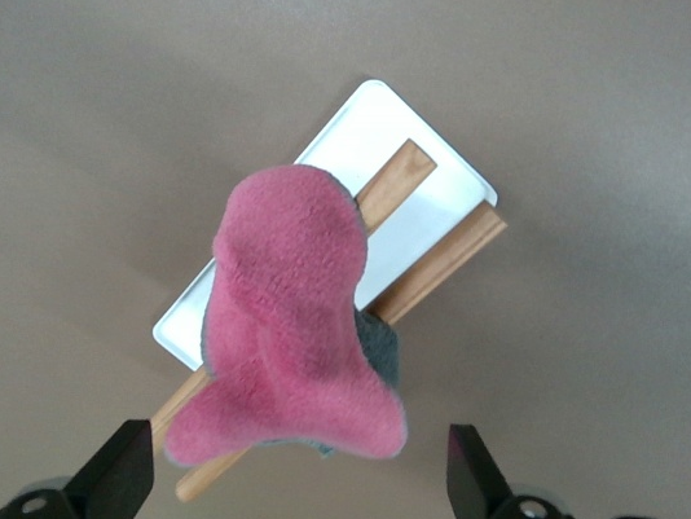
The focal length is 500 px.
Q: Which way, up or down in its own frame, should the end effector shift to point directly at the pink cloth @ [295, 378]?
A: Shift up.
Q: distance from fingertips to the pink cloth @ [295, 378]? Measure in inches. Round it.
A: Something like 1 inch.
